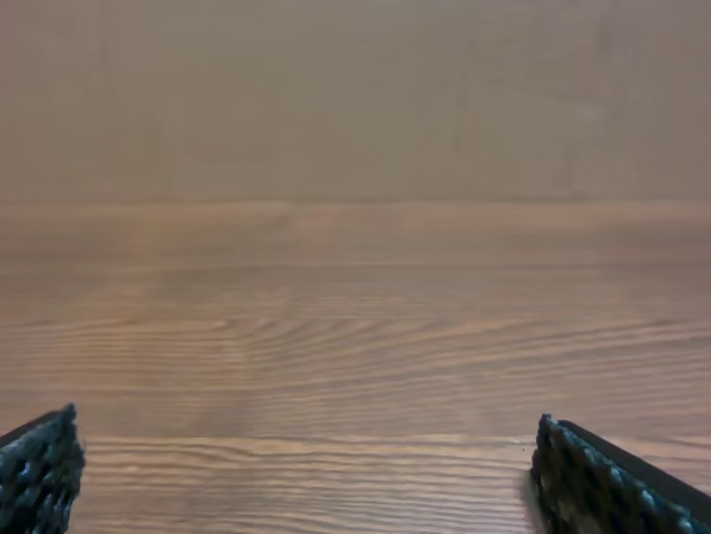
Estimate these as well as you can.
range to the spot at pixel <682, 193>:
65cm
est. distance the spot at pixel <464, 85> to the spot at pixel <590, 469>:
55cm
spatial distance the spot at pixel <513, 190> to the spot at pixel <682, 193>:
22cm
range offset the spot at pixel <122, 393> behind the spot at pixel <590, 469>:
24cm
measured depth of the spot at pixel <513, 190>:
63cm
